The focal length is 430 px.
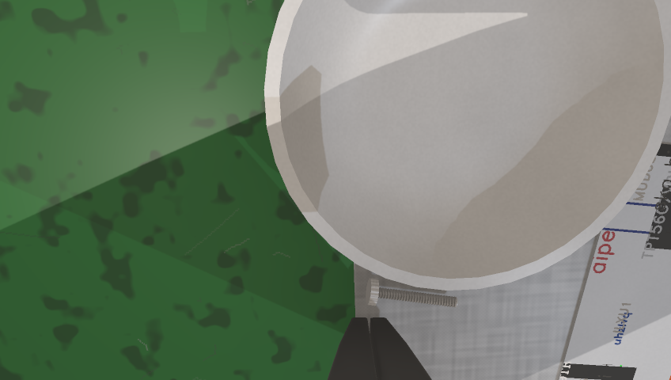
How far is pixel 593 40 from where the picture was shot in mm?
97

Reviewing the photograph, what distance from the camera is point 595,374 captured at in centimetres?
13.3

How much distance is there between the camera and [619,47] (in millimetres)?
94

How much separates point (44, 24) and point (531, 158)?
0.120 meters

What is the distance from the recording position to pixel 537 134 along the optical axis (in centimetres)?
10.8

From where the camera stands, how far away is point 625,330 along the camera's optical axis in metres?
0.129

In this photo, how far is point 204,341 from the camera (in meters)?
0.124

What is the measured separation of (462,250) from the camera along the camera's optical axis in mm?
105

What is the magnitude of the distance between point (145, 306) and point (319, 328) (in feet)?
0.160

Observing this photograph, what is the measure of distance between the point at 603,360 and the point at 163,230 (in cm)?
13.4

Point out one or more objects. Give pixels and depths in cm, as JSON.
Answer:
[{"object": "bolt", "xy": [405, 295], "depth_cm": 11.8}, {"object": "bowl", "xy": [465, 127], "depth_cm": 10.7}]

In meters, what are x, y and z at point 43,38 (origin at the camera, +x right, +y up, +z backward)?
(-0.068, 0.035, -0.101)

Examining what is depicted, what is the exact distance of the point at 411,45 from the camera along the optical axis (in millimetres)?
101

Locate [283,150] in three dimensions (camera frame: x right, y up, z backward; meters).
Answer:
(-0.011, 0.008, -0.090)
